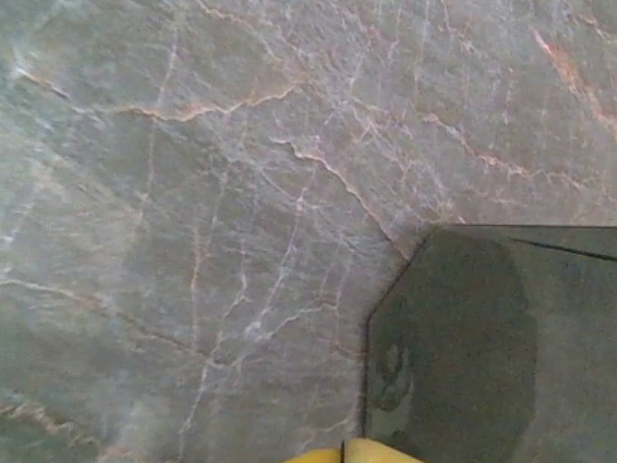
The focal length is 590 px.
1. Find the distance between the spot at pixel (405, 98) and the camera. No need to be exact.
In this image, the depth of the spot at pixel (405, 98) is roughly 16 cm.
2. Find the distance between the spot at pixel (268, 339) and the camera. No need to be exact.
The depth of the spot at pixel (268, 339) is 14 cm.
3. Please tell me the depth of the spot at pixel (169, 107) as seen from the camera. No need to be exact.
The camera sees the spot at pixel (169, 107) at a depth of 12 cm.
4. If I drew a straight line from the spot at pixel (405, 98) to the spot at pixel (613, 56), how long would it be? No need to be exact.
The actual distance between the spot at pixel (405, 98) and the spot at pixel (613, 56) is close to 13 cm.
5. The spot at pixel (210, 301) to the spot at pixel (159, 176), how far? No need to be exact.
Taking depth into account, the spot at pixel (210, 301) and the spot at pixel (159, 176) are 3 cm apart.
